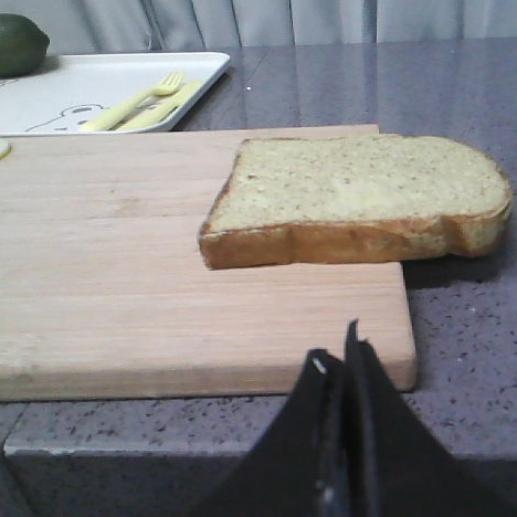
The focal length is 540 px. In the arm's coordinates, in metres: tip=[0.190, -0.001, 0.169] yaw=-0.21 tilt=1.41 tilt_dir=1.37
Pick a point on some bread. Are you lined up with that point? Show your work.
Bread: at (357, 197)
Where the gripper would land if lowered straight down: below the image
Offset right in the image ≈ 0.006 m
Offset up in the image ≈ 0.149 m
Image right, in the arm's axes = (cos(yaw), sin(yaw)) = (cos(-0.21), sin(-0.21)) = (0.978, -0.208)
Image up, in the arm's axes = (-sin(yaw), cos(yaw)) = (0.208, 0.978)
Move = offset right · image right + offset up · image up = 0.006 · (0.978, -0.208) + 0.149 · (0.208, 0.978) = (0.037, 0.144) m
Target = tip + move = (0.190, -0.001) + (0.037, 0.144) = (0.227, 0.143) m
Distance to move = √(0.037² + 0.144²) = 0.149 m
Lined up (within 0.02 m)? 0.149 ≥ 0.02, so no
